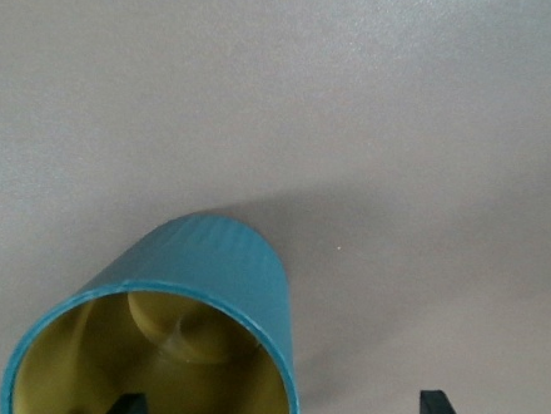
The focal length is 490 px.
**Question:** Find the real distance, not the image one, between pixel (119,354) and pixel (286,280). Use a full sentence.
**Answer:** distance from pixel (119,354) to pixel (286,280) is roughly 7.6 centimetres

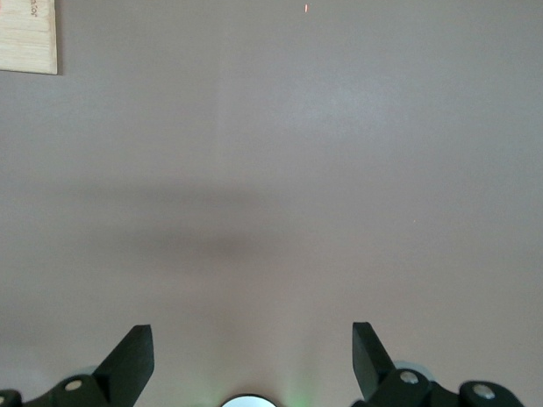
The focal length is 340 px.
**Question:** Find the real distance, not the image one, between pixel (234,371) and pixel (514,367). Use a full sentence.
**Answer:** distance from pixel (234,371) to pixel (514,367) is roughly 56.9 centimetres

